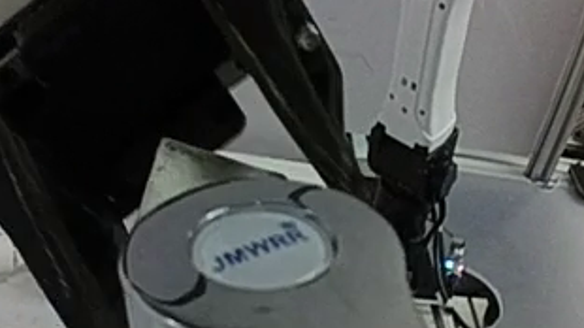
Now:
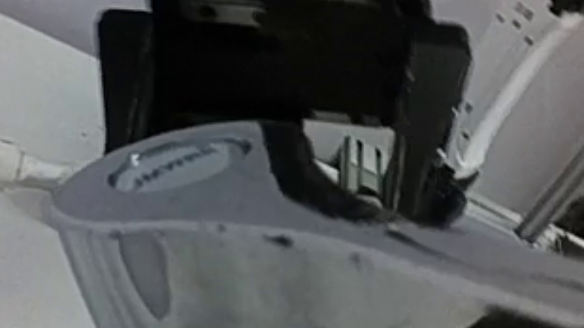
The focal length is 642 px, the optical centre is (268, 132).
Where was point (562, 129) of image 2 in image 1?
[539, 61]
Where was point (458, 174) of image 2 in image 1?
[431, 148]
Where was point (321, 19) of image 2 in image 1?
moved
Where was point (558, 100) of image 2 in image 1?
[527, 35]
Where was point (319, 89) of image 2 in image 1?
moved
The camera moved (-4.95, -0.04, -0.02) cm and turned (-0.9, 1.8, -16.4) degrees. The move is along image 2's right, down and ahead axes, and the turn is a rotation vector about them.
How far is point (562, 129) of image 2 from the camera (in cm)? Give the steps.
In image 1: (539, 61)
Lens distortion: too large to triangulate
Depth by eye ≈ 80.7 cm
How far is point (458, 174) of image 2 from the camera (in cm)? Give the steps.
In image 1: (431, 148)
Lens distortion: too large to triangulate
Depth by eye ≈ 58.8 cm
